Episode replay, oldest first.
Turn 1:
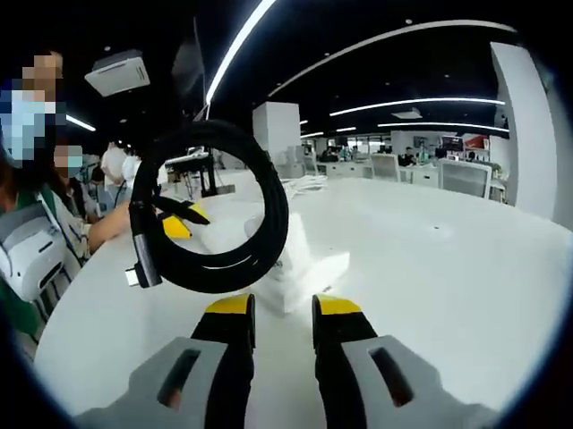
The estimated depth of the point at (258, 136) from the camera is 499.1cm.
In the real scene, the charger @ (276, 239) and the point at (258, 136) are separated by 541.4cm, point to point.
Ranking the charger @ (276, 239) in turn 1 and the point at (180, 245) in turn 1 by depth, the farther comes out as the point at (180, 245) in turn 1.
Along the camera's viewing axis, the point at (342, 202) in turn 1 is 49.2cm out.
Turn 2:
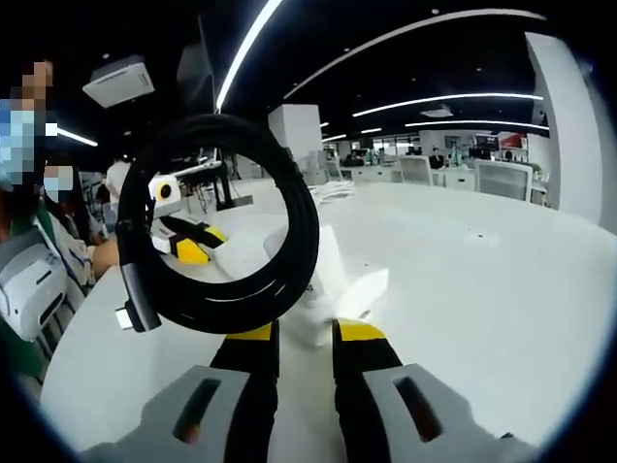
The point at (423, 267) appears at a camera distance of 20.7cm.
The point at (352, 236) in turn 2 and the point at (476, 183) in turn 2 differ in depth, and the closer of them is the point at (352, 236) in turn 2.
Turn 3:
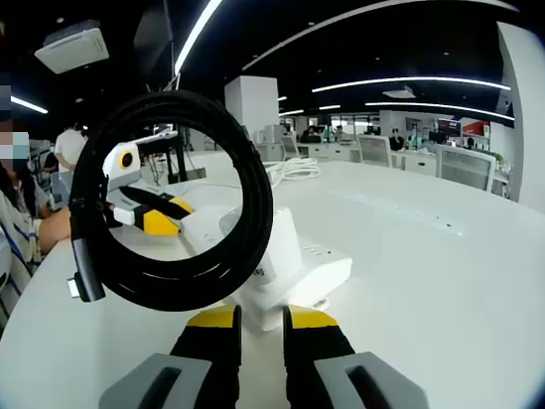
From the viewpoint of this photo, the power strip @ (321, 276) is 14.1cm away.
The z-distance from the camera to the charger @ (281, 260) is 12.8cm.
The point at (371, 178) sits 60.9cm from the camera.
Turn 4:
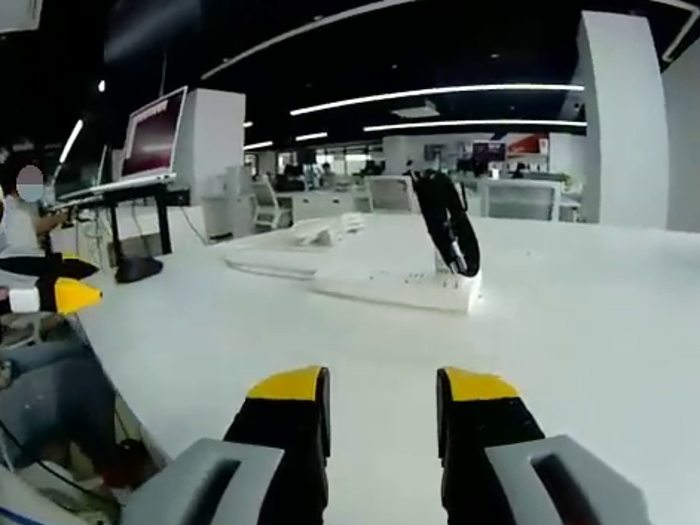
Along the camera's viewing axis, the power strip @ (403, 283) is 35.4cm out.
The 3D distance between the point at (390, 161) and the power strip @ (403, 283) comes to 500.2cm.
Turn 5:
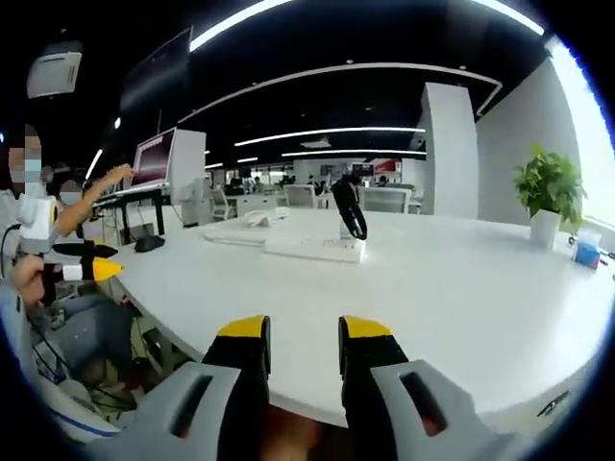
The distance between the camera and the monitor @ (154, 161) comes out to 66.8cm.
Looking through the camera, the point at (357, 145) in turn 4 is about 502.7cm away.
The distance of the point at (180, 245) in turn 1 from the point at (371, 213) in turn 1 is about 38.4cm.
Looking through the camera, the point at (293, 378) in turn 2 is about 10.4cm away.
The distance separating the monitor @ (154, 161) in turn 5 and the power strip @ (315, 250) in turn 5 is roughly 81.1cm.
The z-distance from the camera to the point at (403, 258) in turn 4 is 56.7cm.
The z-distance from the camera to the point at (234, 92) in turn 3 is 462.1cm.
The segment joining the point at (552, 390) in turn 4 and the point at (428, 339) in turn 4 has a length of 12.4cm.
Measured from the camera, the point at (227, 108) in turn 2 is 424.7cm away.
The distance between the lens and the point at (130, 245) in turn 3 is 24.7cm.
